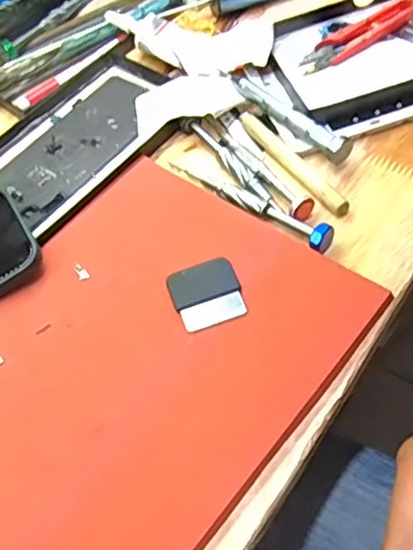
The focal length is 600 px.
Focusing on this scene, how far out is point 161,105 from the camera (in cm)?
44.7

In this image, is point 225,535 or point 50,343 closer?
point 225,535

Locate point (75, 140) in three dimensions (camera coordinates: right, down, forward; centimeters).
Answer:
(-9.5, -9.8, 44.3)

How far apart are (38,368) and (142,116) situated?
204 millimetres

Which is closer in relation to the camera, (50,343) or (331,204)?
(50,343)

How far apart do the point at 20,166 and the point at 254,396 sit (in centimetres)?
24.2

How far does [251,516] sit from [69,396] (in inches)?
4.57

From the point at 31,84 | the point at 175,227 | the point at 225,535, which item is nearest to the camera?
the point at 225,535

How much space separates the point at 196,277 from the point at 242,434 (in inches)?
3.81

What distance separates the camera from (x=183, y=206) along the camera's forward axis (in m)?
0.391

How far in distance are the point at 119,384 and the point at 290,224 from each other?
0.466 feet

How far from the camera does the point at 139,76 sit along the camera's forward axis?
472 mm

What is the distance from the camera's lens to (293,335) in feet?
1.098

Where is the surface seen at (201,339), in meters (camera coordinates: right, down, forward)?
(-0.003, 0.036, 0.338)

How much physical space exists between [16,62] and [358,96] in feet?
0.857

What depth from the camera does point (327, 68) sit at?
0.449 m

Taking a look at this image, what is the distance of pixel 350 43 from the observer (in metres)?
0.456

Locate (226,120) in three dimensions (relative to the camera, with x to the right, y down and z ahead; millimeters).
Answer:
(14, -109, 435)

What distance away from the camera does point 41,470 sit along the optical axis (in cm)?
30.4

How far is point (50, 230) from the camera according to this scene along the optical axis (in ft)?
1.299

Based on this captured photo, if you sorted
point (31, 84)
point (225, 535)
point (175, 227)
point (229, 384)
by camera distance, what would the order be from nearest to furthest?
point (225, 535) < point (229, 384) < point (175, 227) < point (31, 84)

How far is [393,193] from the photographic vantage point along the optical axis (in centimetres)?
39.2
